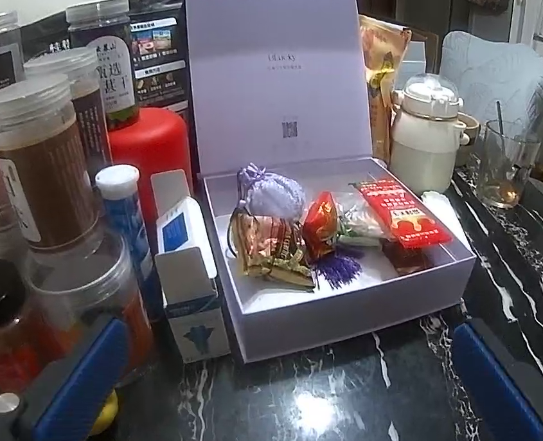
- Between the jars seen at 31,168 and the spot at pixel 499,292, what's closest to the camera?
- The jars seen at 31,168
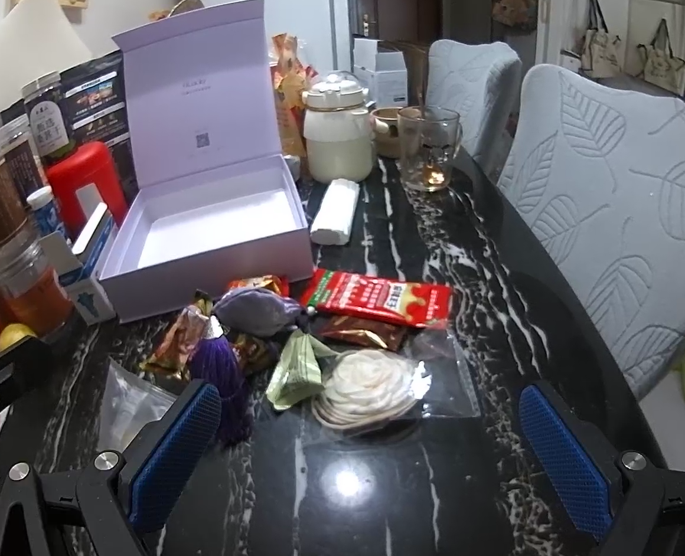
- Between the green packet seen at 299,371 and the white roll seen at 337,212, what's closest to the camera?
- The green packet
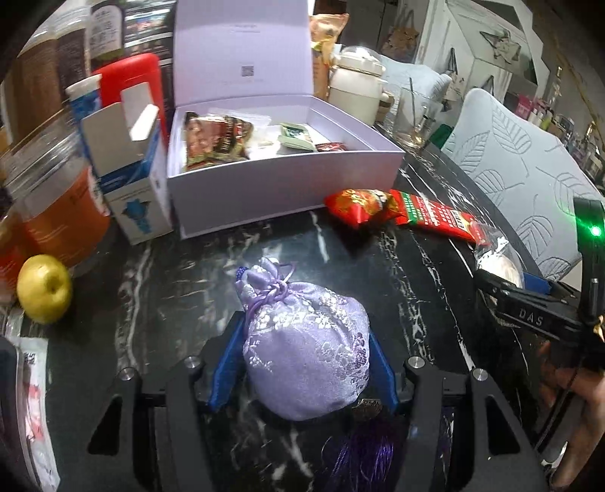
- Between the lilac brocade pouch seen at 306,341 and the spot at pixel 459,278, what's closest to the camera?
- The lilac brocade pouch seen at 306,341
